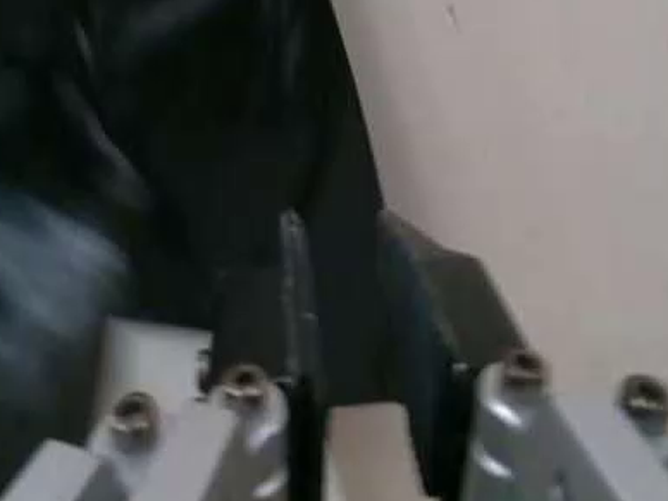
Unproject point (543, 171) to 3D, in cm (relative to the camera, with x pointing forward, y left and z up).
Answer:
(33.6, -11.9, 3.4)

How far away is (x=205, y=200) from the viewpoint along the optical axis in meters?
0.33

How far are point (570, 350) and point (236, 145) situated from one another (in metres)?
0.23

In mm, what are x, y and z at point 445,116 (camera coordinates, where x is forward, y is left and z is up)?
(336, -64, 59)

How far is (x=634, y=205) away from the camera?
1.093 ft

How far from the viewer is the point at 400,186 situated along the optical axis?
1.160ft

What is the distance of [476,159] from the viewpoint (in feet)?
1.12

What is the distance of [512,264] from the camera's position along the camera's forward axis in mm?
354

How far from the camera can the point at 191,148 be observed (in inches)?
12.64

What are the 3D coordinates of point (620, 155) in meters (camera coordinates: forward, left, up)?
(0.327, -0.158, 0.039)

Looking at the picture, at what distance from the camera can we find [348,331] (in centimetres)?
33.0

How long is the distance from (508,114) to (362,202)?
0.315 ft

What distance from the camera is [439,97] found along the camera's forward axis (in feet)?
1.10

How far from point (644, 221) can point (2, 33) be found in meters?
0.39

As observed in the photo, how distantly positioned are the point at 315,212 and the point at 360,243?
28 mm

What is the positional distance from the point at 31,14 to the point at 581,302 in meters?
0.36

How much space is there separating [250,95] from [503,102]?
0.471ft

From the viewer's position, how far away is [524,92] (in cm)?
32.6
